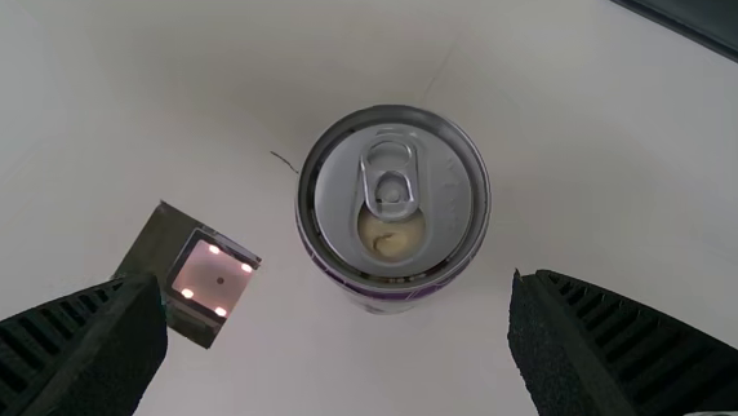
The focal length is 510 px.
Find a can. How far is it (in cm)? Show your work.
Location: (394, 186)
Edge pixels: (323, 272), (463, 132)
Apparent size = √((463 - 323)² + (272 - 132)²) = 198 px
Physical size ≈ 5.6 cm
Distance from the camera = focal length · physical size / apparent size = 510 · 5.6 / 198 = 14.4 cm
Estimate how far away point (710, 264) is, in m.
0.289
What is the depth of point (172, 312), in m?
0.285
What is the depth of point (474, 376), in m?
0.280
